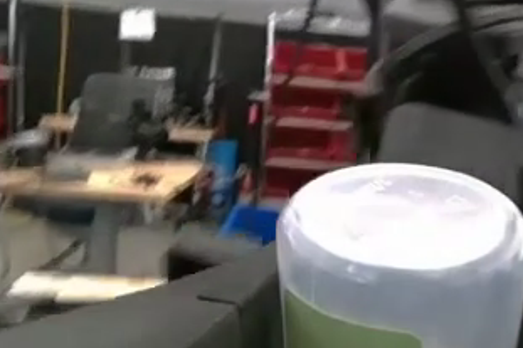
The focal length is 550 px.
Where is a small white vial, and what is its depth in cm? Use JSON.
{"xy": [401, 274], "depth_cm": 7.5}
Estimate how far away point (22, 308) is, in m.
0.549
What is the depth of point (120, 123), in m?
2.262
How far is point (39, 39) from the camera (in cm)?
411.4
